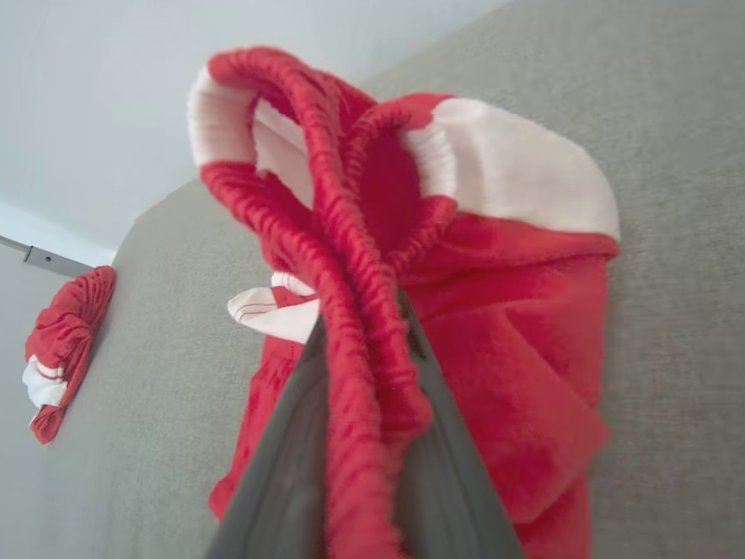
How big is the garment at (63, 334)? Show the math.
Physical size ~ 21.2 cm
Edge pixels: (32, 430), (83, 274)
Size in the image = sqrt((83 - 32)**2 + (430 - 274)**2) = 164 px
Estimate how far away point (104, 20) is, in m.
0.50
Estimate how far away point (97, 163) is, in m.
0.78
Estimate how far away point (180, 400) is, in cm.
32.2
